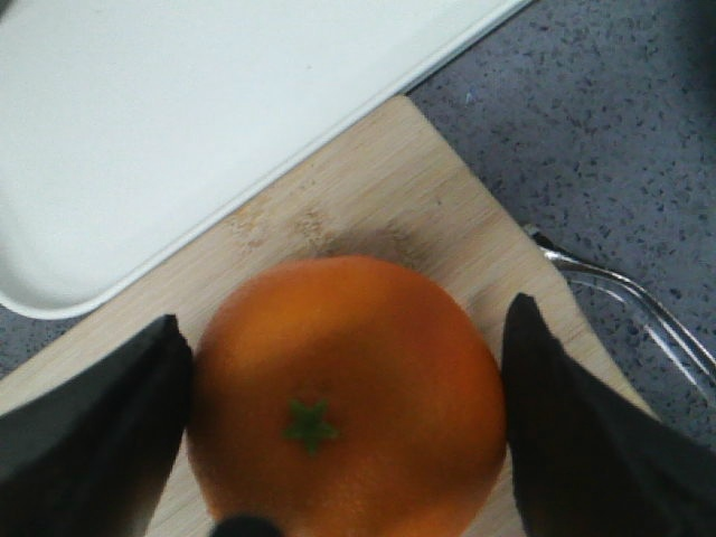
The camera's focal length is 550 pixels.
point (514, 418) camera depth (cm):
10.9
point (535, 307) camera depth (cm):
11.2
point (576, 395) camera depth (cm):
8.6
point (690, 298) camera depth (cm):
16.7
point (55, 301) camera depth (cm):
18.0
point (324, 86) camera depth (cm):
19.4
Euclidean point (55, 301)–point (690, 298) (cm):
19.9
point (680, 518) z-depth (cm):
6.4
